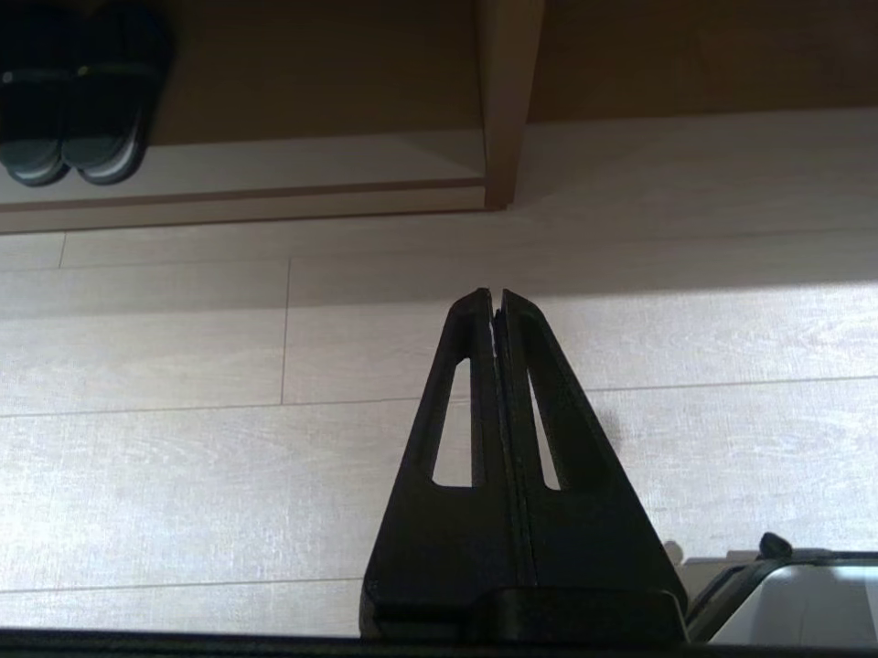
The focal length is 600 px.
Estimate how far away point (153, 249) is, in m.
0.784
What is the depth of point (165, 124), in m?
0.758
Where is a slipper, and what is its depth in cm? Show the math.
Position in the image: (124, 39)
Endpoints: (72, 82), (156, 103)
Span in the image = √((156 - 72)² + (103 - 82)²) = 87 px
Physical span ≈ 10.3 cm
Depth = focal length × physical span / span in the image = 600 × 10.3 / 87 = 71.0 cm
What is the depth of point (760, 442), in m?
0.673
